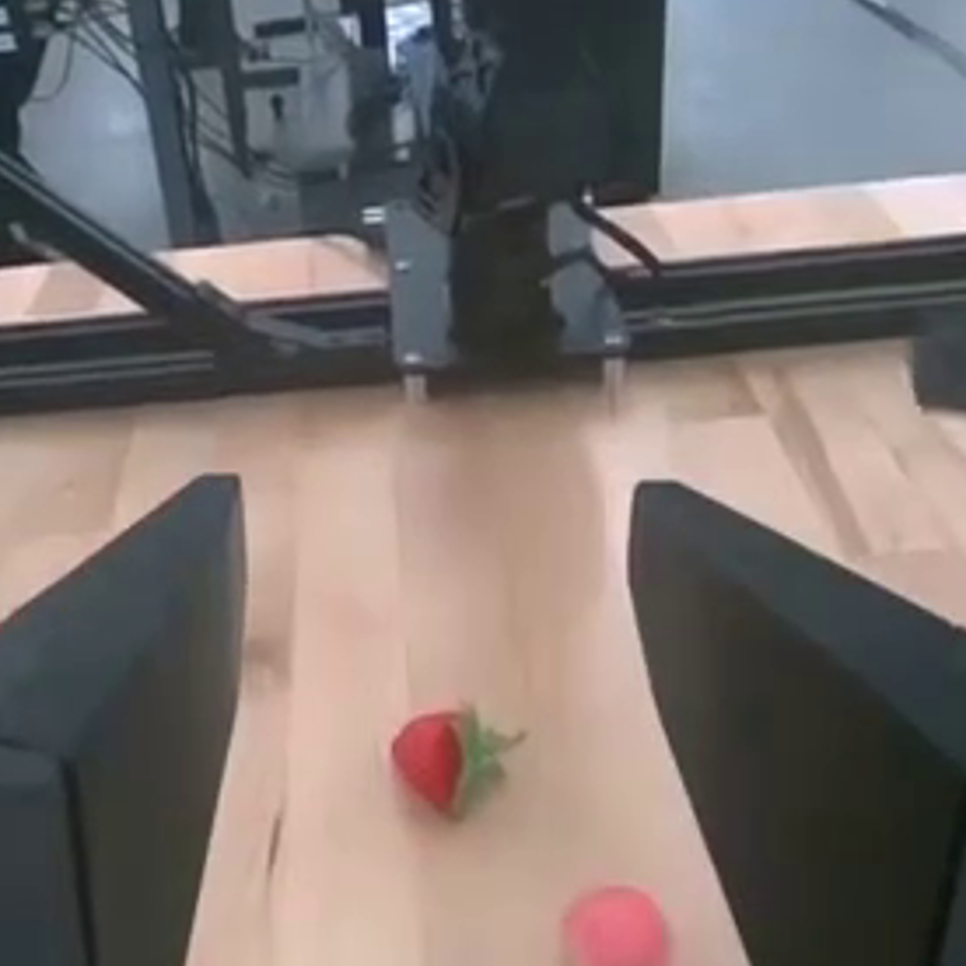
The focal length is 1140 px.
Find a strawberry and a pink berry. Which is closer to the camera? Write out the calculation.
Strawberry: pixel (446, 747), depth ≈ 39.5 cm
Pink berry: pixel (617, 929), depth ≈ 33.4 cm
Depths: 33.4 < 39.5
Closer to the camera: pink berry
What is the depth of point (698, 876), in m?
0.370
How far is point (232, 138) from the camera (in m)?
2.899
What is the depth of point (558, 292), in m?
0.638
